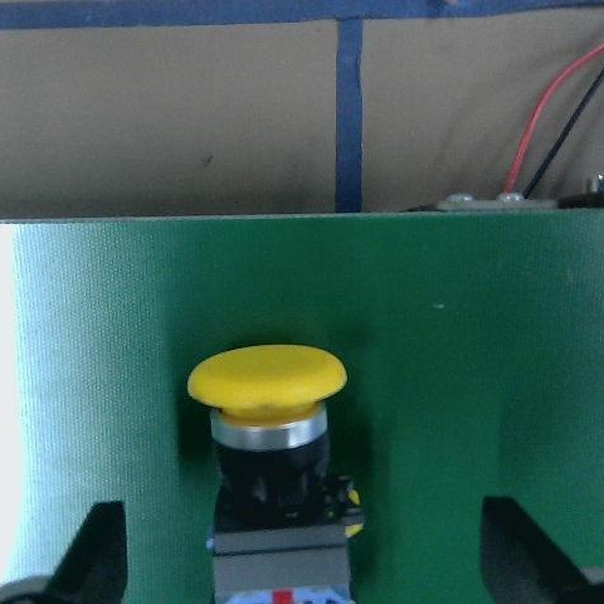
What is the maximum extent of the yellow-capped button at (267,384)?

around 0.041 m

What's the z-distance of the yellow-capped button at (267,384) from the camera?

0.145 m or so.

